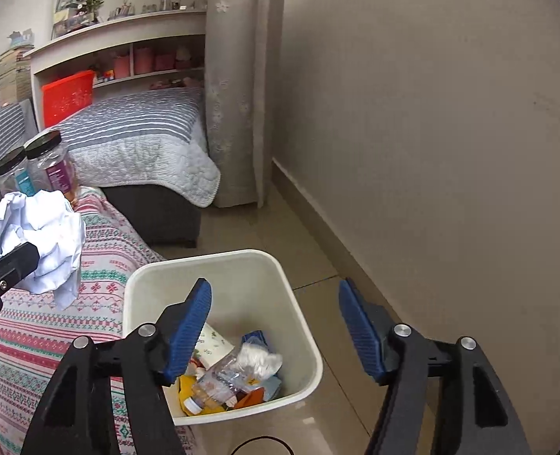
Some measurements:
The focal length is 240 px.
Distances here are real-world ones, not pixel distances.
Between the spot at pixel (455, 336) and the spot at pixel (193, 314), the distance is 498 mm.
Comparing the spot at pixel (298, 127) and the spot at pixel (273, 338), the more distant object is the spot at pixel (298, 127).
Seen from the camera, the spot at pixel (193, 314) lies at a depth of 91 mm.
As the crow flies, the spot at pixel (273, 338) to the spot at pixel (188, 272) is 183 mm.
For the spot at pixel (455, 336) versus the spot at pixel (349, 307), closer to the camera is the spot at pixel (349, 307).
